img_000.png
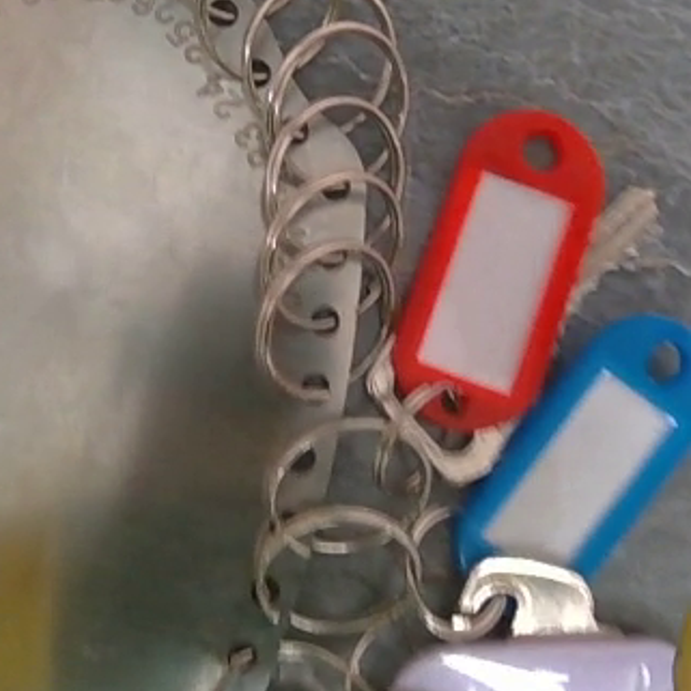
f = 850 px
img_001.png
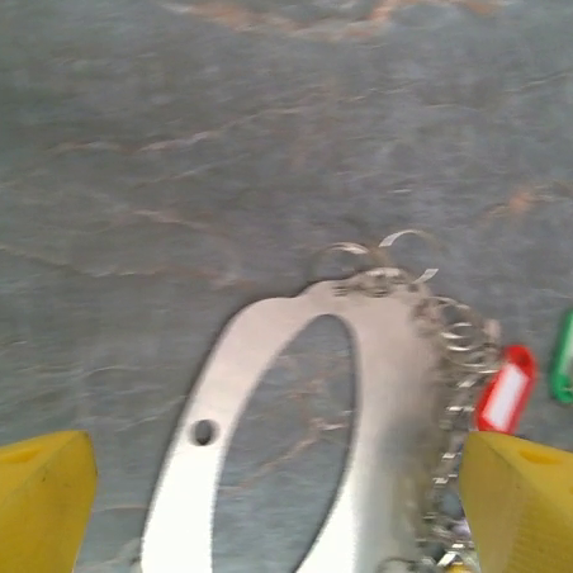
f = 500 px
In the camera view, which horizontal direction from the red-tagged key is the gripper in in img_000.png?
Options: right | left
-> left
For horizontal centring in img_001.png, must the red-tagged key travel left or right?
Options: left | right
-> left
